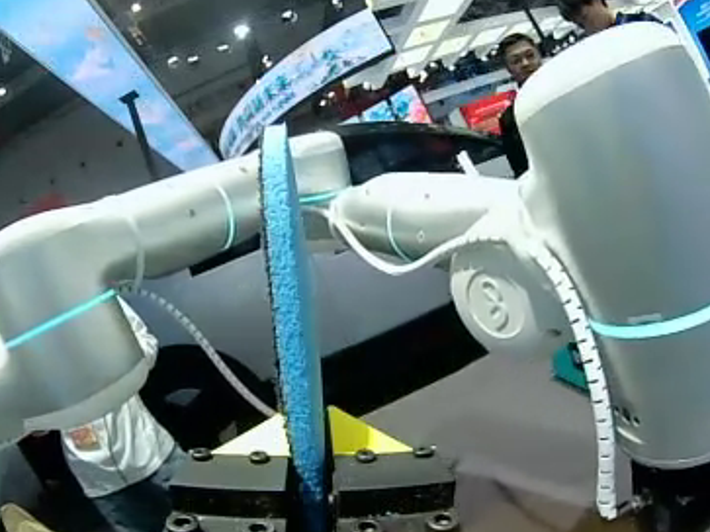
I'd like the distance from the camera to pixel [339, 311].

The camera is 2.68 meters from pixel [339, 311].

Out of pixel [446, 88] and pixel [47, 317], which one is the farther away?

I'd go with pixel [446, 88].

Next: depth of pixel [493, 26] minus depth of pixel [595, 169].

Looks like 6.36 meters.

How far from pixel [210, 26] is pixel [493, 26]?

About 5.00 meters apart.

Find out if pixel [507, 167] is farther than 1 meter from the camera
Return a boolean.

True

